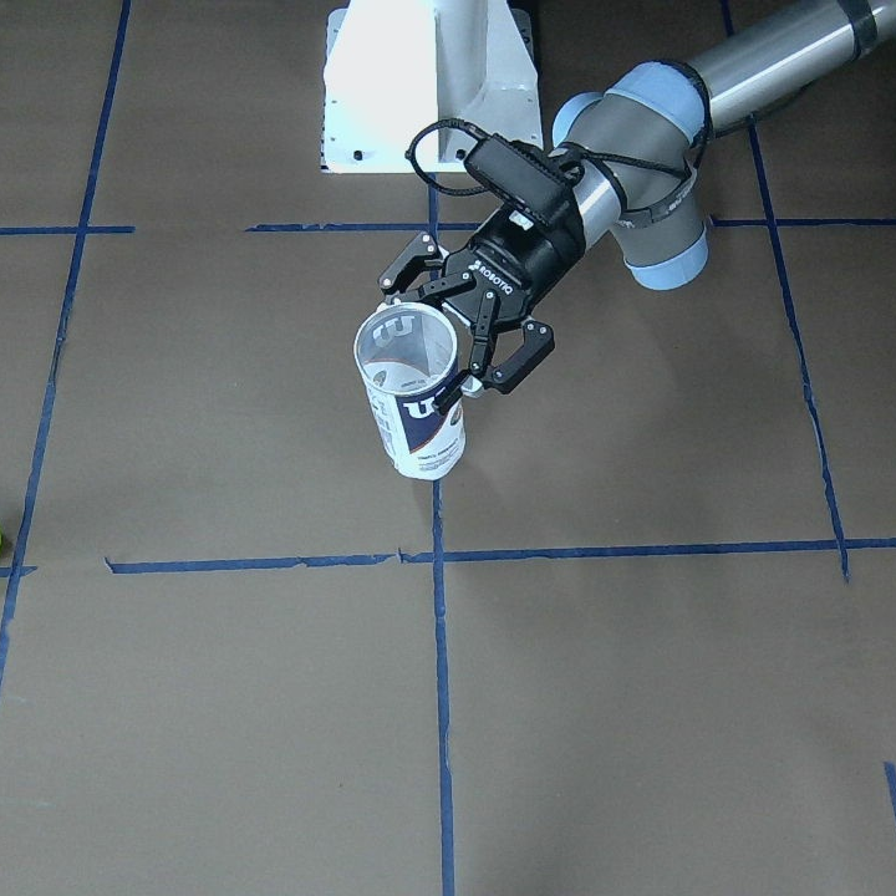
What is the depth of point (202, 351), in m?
0.92
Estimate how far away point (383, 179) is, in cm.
102.0
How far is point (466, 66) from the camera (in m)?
0.99
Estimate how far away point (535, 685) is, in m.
0.79
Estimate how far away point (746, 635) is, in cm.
81.5
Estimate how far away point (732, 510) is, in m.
0.87
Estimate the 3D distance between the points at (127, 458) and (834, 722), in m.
0.72
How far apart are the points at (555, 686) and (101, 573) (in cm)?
44.1
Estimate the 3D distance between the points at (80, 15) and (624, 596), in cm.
100.4
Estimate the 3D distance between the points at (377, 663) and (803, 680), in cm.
39.8
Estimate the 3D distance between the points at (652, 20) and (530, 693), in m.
0.89
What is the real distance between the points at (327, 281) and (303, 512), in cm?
27.4
